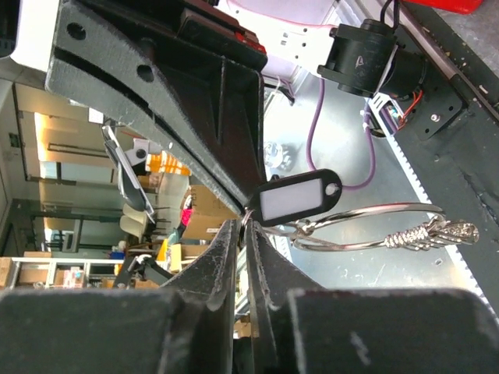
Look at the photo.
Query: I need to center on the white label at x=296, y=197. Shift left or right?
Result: Right!
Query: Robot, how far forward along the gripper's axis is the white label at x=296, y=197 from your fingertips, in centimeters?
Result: About 1 centimeter, forward only.
